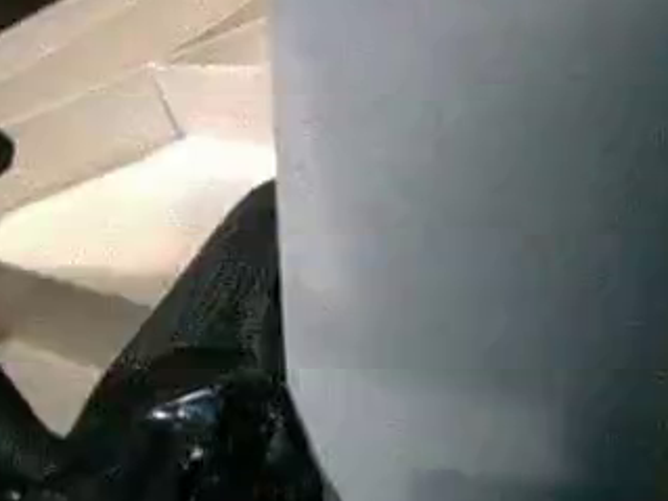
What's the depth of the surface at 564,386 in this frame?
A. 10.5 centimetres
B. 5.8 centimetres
B
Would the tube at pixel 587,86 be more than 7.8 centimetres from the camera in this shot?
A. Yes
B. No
B
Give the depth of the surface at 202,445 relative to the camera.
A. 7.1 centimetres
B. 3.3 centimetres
A
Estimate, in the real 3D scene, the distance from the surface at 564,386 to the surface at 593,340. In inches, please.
0.2 inches
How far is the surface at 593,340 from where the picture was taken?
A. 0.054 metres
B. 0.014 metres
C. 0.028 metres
A
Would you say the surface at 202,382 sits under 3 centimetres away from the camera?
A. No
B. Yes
A
